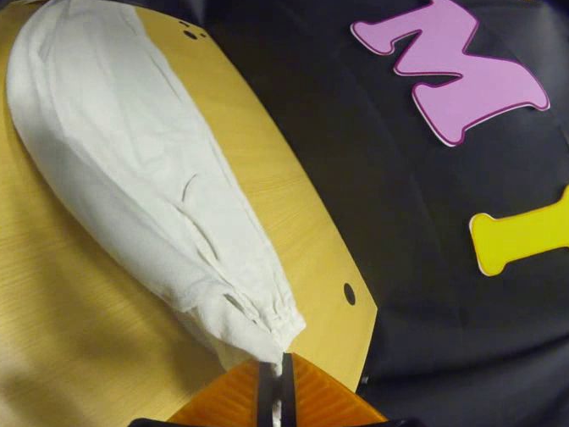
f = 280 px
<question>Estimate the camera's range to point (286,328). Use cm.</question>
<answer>Approximately 32.4 cm</answer>
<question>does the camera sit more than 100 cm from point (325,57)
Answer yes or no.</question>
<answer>No</answer>
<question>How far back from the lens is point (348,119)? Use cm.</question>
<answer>Approximately 55.3 cm</answer>
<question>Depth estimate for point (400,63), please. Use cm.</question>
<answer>Approximately 43.7 cm</answer>
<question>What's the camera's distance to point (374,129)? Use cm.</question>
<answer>Approximately 52.8 cm</answer>
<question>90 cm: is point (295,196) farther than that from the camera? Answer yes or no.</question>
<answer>No</answer>
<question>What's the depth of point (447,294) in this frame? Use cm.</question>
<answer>Approximately 54.8 cm</answer>
